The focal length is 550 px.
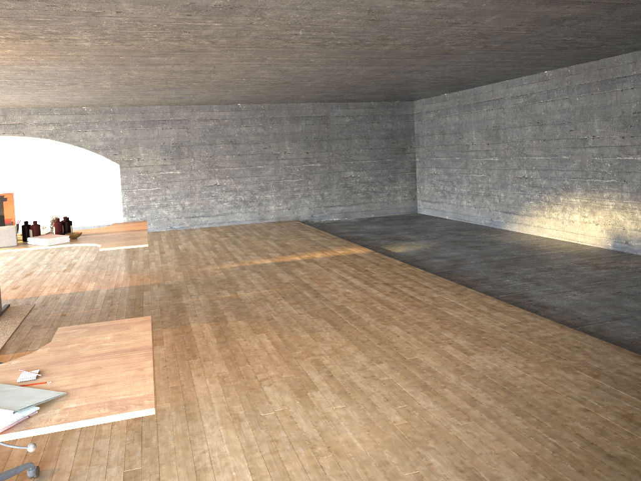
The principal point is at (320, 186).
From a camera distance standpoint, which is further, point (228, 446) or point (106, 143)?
point (106, 143)

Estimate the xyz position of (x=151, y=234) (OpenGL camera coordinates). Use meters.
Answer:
(-3.27, -0.93, -10.72)

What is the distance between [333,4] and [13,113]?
335 inches

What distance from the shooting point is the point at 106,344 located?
209cm

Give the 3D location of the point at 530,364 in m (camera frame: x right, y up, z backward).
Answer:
(1.36, -1.14, -3.57)

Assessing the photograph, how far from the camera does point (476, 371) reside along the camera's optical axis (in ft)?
11.5

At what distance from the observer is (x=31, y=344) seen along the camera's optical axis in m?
4.44

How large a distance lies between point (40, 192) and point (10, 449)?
8969 mm

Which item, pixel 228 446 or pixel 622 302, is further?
pixel 622 302

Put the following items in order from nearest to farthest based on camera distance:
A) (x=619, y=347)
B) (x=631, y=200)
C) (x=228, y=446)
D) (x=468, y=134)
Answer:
(x=228, y=446), (x=619, y=347), (x=631, y=200), (x=468, y=134)

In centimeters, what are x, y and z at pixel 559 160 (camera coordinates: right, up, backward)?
(364, 40, -839)

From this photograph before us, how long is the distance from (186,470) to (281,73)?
5668 mm

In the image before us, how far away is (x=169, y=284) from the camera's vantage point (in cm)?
633

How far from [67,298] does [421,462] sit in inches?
183

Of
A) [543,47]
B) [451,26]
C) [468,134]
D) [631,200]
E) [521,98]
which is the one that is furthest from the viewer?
[468,134]

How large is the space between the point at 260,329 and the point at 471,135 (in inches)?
287

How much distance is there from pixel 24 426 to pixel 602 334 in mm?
4130

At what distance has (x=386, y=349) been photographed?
12.9 ft

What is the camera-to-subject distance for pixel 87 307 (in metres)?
5.48

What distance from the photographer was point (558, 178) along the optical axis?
845 cm

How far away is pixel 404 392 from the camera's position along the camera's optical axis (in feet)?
10.6

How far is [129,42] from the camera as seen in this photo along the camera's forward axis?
5090 millimetres

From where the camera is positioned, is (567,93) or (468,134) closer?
(567,93)
